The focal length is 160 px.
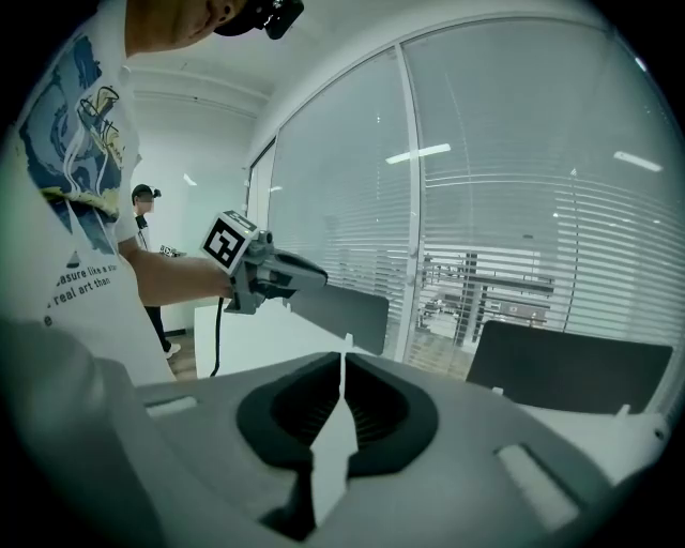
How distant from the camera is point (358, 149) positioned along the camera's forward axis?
0.663m

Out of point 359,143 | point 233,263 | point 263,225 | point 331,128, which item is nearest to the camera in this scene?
point 233,263

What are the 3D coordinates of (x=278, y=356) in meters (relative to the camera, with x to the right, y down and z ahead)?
(-0.257, 0.343, 0.573)

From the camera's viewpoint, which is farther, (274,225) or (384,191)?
(274,225)

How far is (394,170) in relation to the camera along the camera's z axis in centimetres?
55.4

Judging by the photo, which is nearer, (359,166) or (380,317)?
(380,317)

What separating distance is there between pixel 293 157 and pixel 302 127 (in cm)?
26.7

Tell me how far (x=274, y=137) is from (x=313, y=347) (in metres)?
1.991

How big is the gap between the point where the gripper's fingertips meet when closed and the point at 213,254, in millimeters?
198

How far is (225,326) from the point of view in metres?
0.743

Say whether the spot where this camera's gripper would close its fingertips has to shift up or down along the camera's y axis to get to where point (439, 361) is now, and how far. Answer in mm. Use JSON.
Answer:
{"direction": "down", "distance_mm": 252}

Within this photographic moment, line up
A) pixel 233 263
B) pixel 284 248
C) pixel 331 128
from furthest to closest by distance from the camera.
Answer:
pixel 284 248 > pixel 331 128 > pixel 233 263

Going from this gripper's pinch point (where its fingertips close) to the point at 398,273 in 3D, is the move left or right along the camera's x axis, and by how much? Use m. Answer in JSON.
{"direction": "right", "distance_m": 0.205}

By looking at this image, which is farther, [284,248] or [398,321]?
[284,248]

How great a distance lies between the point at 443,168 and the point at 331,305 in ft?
2.364

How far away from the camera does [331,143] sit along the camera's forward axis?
78.1 cm

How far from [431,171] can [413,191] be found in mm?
96

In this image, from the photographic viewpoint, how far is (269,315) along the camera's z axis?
961 millimetres

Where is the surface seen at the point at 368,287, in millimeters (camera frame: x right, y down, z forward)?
(103, 68, 651)

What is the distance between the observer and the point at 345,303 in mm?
698

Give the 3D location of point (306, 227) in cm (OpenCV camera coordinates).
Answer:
(-21.9, -25.8, 93.3)

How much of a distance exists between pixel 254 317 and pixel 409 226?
38.56 inches

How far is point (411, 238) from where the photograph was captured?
52.0 cm

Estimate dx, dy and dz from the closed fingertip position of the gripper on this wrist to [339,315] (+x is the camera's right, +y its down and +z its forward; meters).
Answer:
(-0.010, 0.150, 0.615)

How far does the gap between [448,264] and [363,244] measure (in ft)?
1.108

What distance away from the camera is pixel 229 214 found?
188 millimetres

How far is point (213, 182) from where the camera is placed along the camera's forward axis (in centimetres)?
171.0
